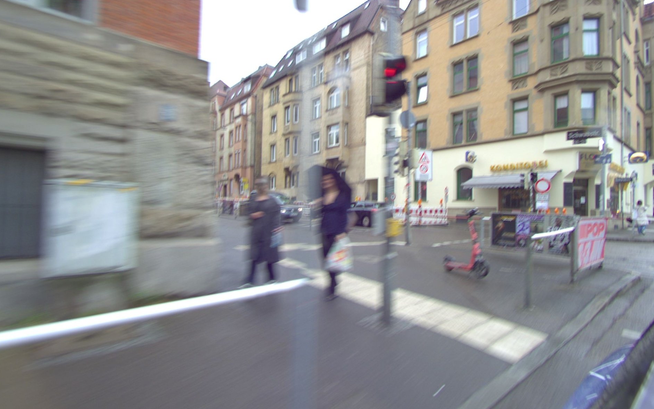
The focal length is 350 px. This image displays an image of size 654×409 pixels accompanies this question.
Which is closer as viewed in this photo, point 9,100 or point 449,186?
point 9,100

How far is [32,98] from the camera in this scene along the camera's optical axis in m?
3.73

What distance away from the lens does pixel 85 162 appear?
4.01 meters

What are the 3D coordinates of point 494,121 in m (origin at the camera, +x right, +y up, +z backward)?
(10.49, 5.00, -21.75)

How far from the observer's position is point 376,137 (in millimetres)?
29243

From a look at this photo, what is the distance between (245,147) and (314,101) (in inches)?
1858

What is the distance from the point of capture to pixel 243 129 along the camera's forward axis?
47.3 meters

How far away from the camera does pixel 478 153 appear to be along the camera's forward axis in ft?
73.5

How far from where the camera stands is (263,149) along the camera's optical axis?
43.8m

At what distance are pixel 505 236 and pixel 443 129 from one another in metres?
16.9

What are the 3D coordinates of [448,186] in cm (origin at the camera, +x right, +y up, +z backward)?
(839, 124, -2402)

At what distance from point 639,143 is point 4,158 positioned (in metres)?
32.6

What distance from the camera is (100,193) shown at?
3779mm

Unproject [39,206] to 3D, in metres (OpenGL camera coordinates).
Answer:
(-3.16, -0.02, -3.77)

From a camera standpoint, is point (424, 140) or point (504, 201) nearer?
point (504, 201)

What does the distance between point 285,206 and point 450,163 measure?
825 inches

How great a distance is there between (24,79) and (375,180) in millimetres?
28239

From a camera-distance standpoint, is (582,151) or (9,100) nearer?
(9,100)

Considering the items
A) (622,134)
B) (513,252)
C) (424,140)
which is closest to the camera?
(513,252)

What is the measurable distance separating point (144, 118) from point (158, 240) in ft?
4.96

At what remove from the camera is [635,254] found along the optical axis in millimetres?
10394

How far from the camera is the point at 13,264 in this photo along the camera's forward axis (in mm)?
3715

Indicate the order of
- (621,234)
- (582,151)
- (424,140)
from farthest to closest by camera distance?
1. (424,140)
2. (582,151)
3. (621,234)
